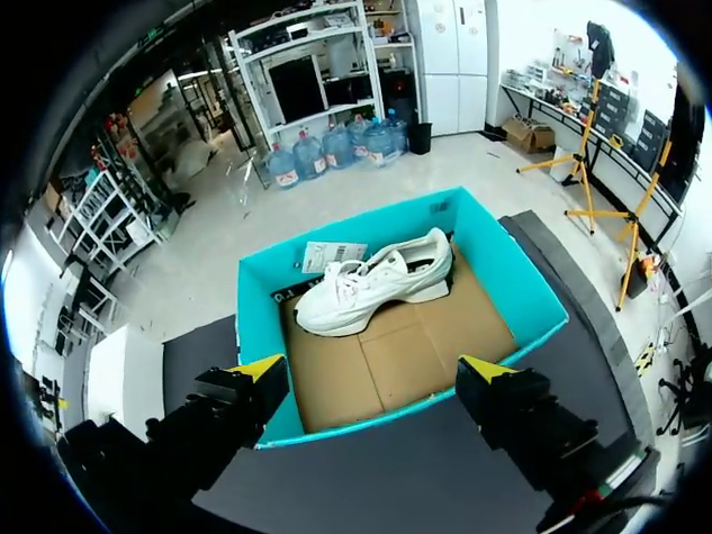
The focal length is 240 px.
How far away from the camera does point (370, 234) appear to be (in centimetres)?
40.0

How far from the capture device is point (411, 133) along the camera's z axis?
2060mm

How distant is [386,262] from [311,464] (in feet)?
1.197

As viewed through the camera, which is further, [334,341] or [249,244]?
[249,244]

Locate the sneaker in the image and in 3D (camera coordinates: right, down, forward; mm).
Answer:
(373, 283), at (26, 25, 347)

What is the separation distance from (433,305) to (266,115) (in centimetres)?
247.0

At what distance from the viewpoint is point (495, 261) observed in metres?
0.339

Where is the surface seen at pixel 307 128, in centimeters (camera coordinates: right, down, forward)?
(-55.4, -151.7, 224.5)

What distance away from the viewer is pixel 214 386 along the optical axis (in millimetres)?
66

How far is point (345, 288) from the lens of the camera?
0.365 metres

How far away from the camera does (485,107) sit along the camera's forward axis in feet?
6.871

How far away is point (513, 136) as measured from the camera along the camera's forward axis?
2.023 m

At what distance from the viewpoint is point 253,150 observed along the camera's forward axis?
2377 millimetres

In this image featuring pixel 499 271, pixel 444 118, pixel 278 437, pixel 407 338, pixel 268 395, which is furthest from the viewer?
pixel 444 118

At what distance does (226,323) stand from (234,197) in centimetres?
250.0

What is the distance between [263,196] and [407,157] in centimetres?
153.4

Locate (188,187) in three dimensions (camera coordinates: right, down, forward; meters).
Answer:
(-3.010, -1.426, 3.262)

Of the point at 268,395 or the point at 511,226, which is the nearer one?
the point at 268,395
